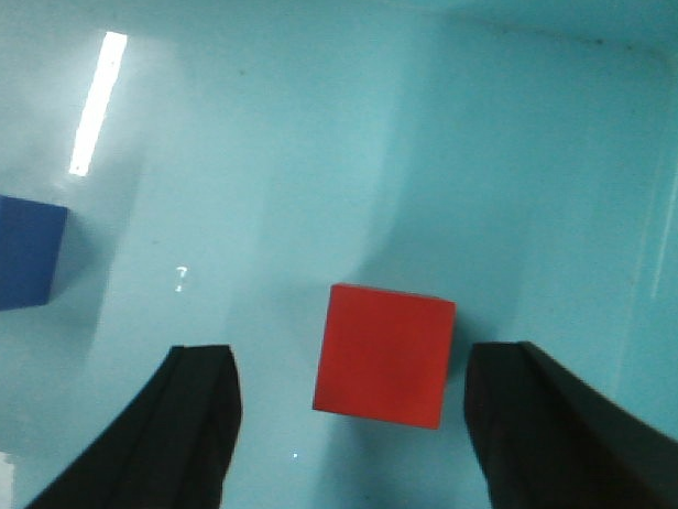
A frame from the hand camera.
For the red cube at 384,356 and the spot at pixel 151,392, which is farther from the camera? the red cube at 384,356
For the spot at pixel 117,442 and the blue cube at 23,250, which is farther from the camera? the blue cube at 23,250
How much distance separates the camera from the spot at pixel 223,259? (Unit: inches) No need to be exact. approximately 8 inches
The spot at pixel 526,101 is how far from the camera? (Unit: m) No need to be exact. approximately 0.20 metres
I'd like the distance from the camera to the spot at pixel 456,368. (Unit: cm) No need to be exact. approximately 19 centimetres
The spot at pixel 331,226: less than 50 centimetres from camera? yep
